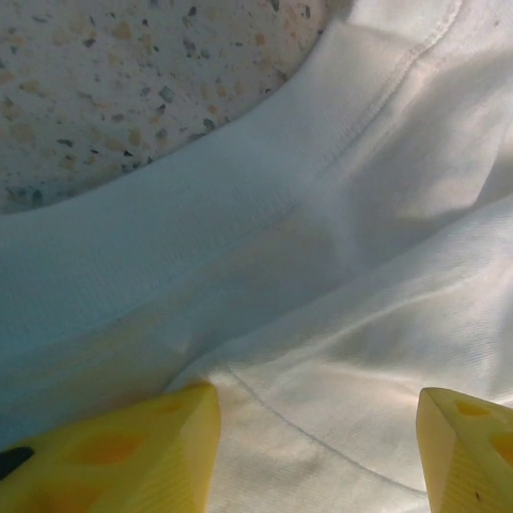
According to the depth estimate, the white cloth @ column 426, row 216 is five inches from the camera.
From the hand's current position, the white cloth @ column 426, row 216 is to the right.
